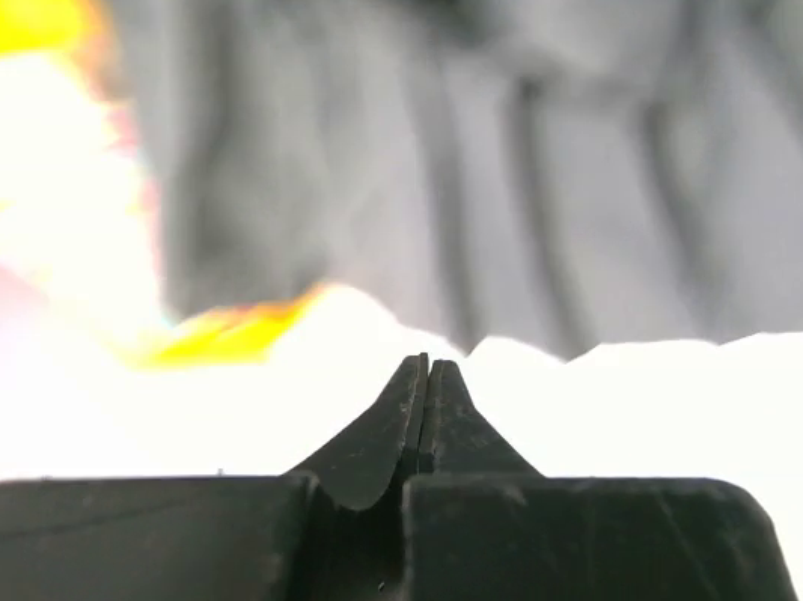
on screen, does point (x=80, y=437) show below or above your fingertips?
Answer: below
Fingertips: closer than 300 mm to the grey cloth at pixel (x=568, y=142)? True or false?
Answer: true
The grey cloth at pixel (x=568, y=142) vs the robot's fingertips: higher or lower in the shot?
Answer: higher
